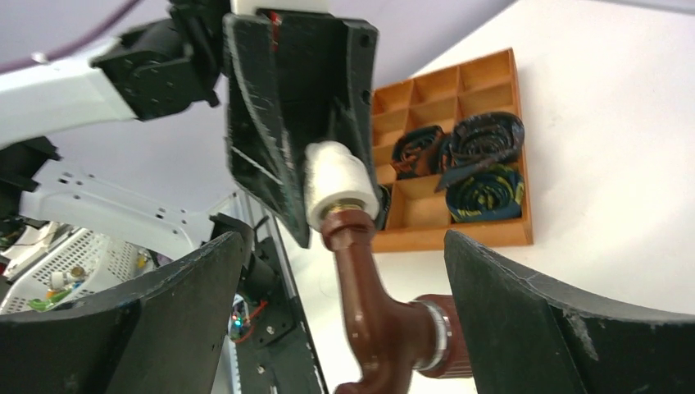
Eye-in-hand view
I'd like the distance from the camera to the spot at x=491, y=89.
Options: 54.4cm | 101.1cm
54.4cm
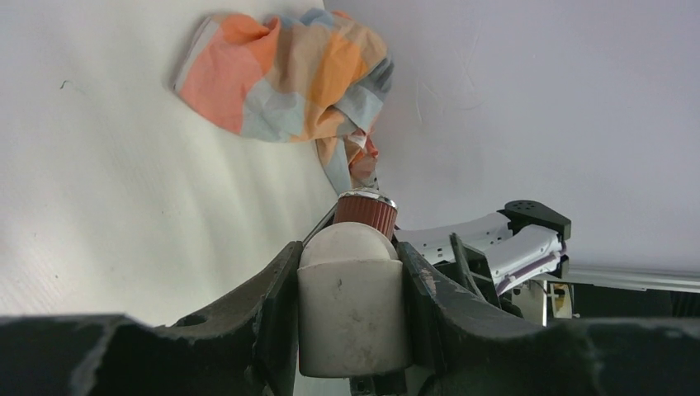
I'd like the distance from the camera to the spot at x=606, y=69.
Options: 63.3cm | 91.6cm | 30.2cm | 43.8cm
63.3cm
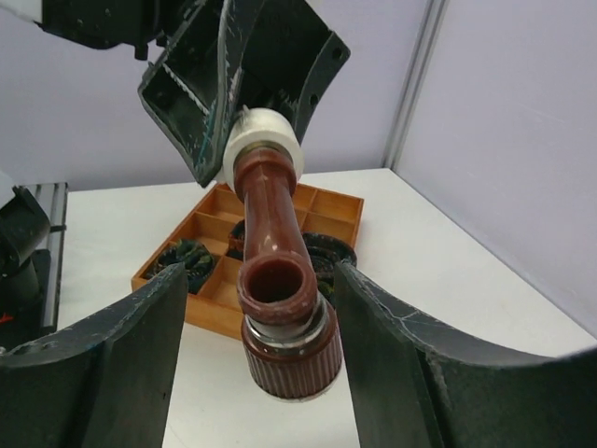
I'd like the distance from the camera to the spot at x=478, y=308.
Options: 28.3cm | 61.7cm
61.7cm
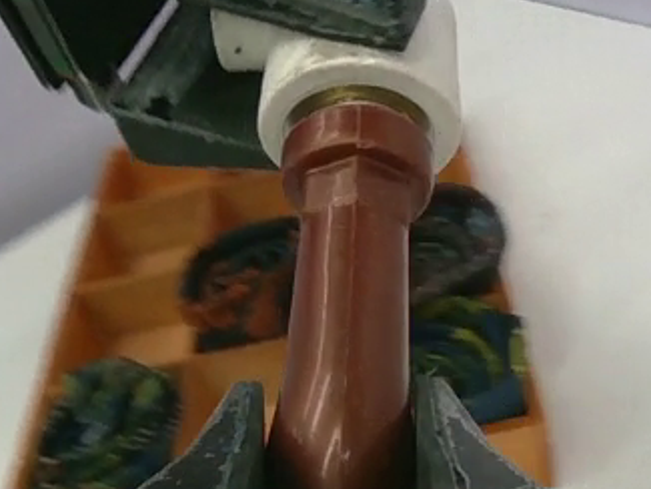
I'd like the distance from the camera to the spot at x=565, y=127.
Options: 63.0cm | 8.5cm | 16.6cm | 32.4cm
63.0cm
